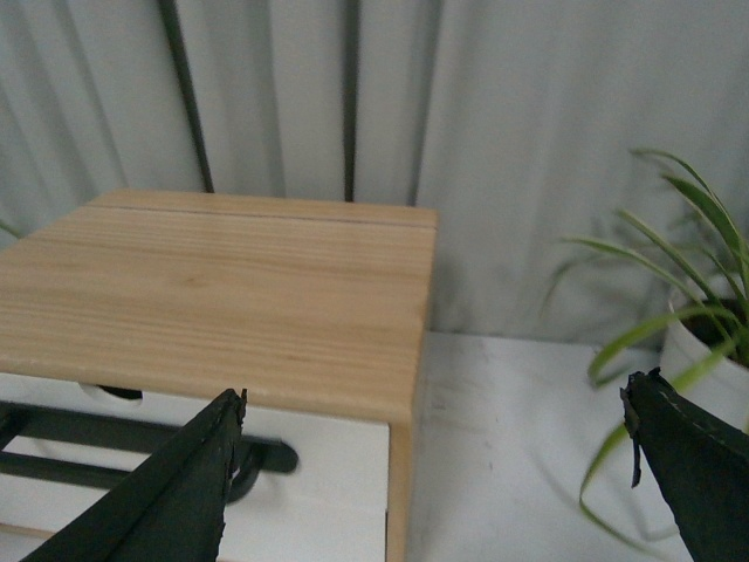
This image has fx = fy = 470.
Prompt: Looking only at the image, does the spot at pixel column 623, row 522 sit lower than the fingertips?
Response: yes

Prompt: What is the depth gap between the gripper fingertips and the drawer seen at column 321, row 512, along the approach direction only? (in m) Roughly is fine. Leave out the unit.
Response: 0.11

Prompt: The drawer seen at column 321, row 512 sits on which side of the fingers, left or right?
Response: left

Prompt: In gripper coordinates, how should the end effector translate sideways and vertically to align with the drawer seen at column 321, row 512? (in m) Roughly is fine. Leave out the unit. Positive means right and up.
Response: -0.04, -0.20

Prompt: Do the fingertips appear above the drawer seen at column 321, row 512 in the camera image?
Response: yes

